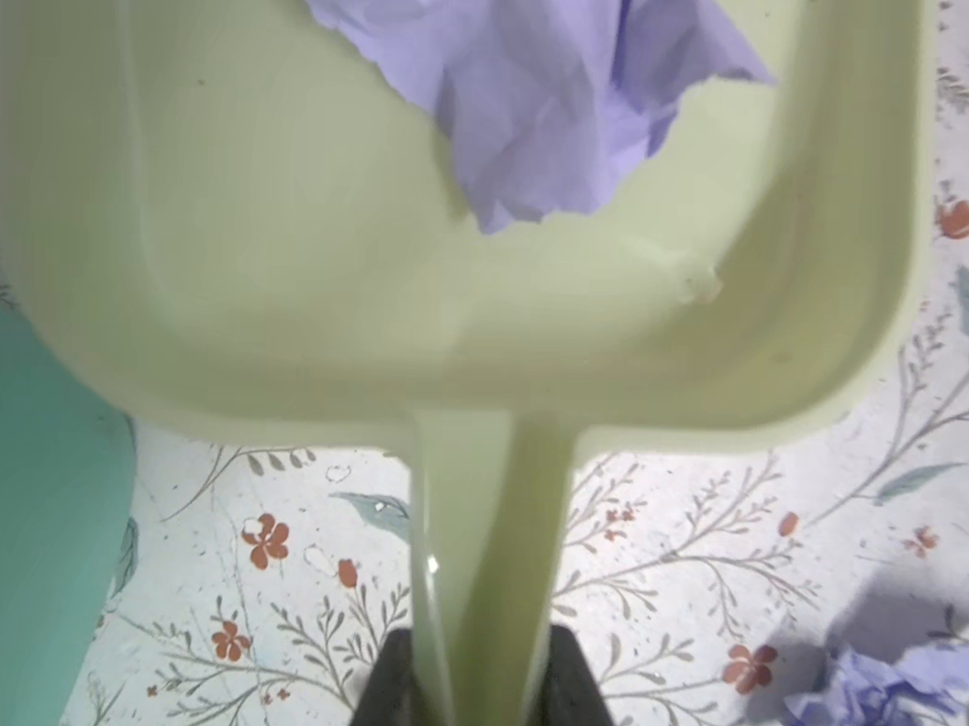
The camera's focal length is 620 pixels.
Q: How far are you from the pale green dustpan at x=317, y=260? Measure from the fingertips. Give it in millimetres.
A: 63
